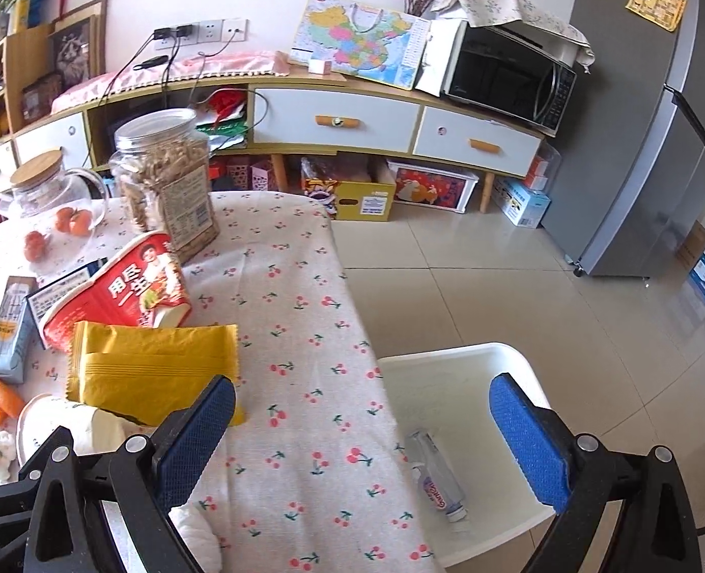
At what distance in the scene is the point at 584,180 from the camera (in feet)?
2.89

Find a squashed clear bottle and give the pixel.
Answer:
(438, 479)

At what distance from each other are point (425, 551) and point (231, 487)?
0.14 metres

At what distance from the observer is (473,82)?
2.316 ft

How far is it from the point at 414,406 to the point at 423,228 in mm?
702

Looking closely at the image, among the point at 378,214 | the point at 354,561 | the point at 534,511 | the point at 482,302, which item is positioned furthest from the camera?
the point at 378,214

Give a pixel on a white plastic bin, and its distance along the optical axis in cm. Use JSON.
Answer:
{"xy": [527, 366], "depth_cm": 33.5}

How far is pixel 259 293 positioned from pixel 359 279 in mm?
506

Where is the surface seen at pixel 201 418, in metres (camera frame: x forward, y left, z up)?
(0.083, 0.047, -0.040)

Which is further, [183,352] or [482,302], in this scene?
[482,302]

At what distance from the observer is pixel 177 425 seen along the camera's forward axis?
2.92 inches

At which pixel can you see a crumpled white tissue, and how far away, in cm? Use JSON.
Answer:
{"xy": [196, 529], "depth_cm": 12.7}

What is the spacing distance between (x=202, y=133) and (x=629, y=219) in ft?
3.91

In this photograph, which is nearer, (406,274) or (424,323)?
(424,323)

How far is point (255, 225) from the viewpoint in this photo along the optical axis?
0.36 m

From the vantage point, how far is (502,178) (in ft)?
3.87

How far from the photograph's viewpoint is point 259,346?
0.25 m

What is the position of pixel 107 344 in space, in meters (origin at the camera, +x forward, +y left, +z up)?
(0.161, 0.166, -0.038)

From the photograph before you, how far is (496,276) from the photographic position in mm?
884

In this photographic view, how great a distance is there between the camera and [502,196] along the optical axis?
1.20m
